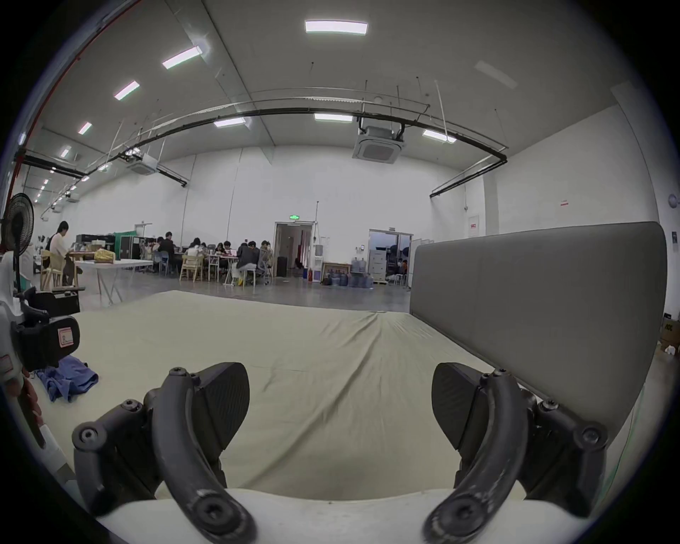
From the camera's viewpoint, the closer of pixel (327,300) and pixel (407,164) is pixel (327,300).
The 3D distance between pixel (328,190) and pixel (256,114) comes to 4.29 metres.
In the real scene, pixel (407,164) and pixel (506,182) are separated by 4.11 metres, point to point.
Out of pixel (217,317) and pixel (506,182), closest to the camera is pixel (217,317).
